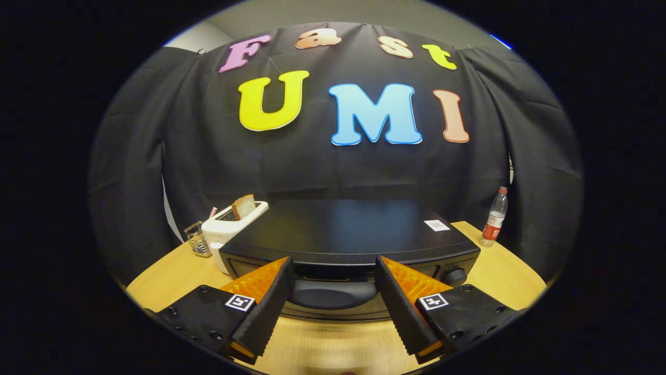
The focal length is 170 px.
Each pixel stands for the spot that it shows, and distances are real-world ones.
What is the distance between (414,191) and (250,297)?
26.14 inches

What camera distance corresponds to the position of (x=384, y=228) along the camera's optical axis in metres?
0.234

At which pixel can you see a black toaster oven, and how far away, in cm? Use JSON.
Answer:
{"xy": [348, 229], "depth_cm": 23.3}

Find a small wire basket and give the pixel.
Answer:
(198, 239)

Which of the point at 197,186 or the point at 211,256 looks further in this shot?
the point at 197,186

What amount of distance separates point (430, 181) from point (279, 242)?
0.627 m

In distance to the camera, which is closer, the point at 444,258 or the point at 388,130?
the point at 444,258

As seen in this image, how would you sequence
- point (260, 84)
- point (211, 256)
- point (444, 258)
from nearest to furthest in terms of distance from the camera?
point (444, 258) → point (211, 256) → point (260, 84)

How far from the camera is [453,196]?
2.063 feet

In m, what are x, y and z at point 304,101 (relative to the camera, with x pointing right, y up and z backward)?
(-0.126, 0.379, -0.536)

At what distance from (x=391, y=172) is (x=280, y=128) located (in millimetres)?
451

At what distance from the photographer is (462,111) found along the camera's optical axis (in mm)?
535

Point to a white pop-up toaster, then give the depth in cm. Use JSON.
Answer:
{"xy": [229, 225], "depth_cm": 28.4}

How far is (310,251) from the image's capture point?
17.8cm

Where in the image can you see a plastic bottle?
(494, 218)

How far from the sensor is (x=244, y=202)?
375 mm

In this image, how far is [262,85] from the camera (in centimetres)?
49.7

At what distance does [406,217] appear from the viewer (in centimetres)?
26.8

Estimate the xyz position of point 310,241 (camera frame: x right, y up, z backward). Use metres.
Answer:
(-0.034, -0.074, -0.201)

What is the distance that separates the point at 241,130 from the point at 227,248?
1.844ft

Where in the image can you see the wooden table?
[166, 276]

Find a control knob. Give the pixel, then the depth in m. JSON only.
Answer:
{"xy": [454, 275], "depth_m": 0.142}

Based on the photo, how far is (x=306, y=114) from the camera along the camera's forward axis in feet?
1.796
